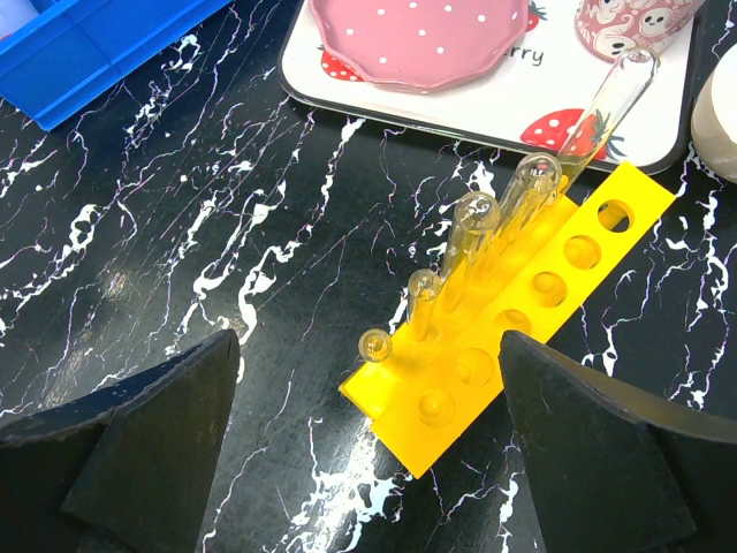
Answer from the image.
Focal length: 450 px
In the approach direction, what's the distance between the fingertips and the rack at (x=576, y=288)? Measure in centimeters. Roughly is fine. The rack at (x=576, y=288) is 8 cm ahead.
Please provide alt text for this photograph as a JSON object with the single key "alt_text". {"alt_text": "A yellow rack holding clear glass tubes on a black marble-patterned surface, with a pink plate on a strawberry-patterned tray and a blue bin nearby."}
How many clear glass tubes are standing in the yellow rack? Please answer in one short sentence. There are five clear glass tubes in the rack.
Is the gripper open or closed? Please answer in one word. Open
